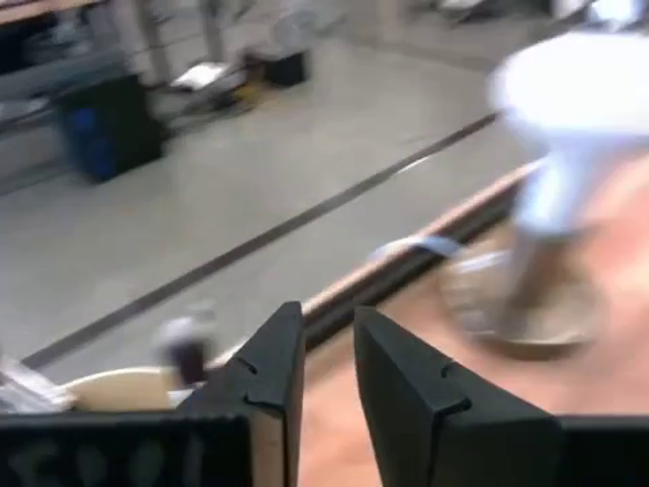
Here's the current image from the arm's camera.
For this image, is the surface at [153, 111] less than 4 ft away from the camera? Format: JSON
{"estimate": false}

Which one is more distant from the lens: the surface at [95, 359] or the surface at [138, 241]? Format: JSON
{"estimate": "surface at [138, 241]"}

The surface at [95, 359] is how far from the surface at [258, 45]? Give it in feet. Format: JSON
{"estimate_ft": 8.7}

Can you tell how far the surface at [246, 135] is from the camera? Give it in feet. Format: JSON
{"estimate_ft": 8.1}

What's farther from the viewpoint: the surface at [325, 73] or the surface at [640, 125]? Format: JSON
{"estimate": "surface at [325, 73]"}

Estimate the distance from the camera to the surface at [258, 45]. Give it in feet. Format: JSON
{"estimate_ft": 10.6}

